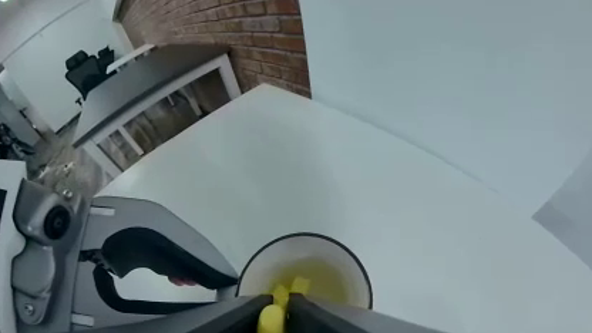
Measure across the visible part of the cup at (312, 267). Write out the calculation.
Actual size ~ 7.2 cm
Endpoints: (249, 261), (367, 274)
Apparent size = sqrt((367 - 249)**2 + (274 - 261)**2) = 119 px
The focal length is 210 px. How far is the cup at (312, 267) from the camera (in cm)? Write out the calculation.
Distance = focal length * actual size / apparent size = 210 * 7.2 / 119 = 12.7 cm
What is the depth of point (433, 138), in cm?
25.0
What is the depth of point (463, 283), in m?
0.164
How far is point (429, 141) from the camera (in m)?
0.258
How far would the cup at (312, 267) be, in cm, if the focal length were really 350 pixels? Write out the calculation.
Distance = focal length * actual size / apparent size = 350 * 7.2 / 119 = 21.2 cm
